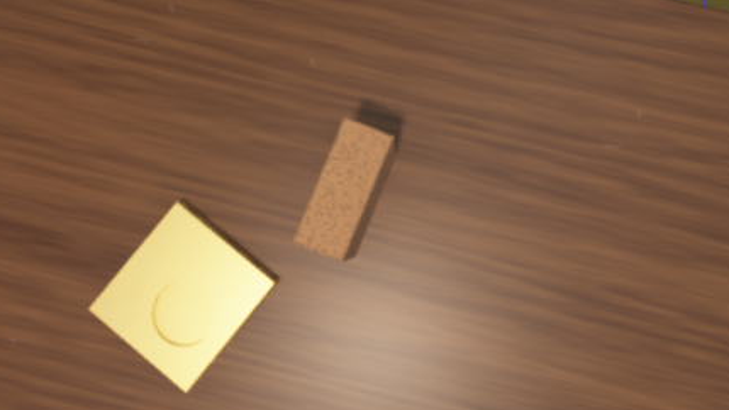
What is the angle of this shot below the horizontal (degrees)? 86 deg
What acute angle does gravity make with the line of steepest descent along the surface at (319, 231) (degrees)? 90 deg
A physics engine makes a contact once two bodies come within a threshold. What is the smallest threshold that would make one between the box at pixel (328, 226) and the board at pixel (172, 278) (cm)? 2.6 cm
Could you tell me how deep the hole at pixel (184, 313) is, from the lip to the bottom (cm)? 0.3 cm
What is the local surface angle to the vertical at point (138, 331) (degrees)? 90 deg
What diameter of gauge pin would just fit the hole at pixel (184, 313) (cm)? 3.0 cm
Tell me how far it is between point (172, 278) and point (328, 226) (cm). 10.1 cm
